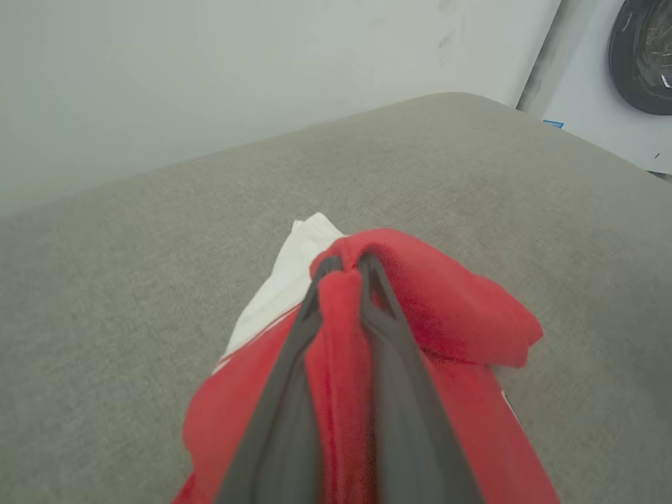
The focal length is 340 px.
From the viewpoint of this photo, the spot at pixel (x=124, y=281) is 22.9 cm away.
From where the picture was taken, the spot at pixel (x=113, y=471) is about 15.6 cm away.
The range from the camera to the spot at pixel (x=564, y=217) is 30.4 cm.
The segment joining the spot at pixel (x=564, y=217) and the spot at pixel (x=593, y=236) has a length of 3.0 cm.
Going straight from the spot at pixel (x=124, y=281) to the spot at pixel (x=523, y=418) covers 25.2 cm.
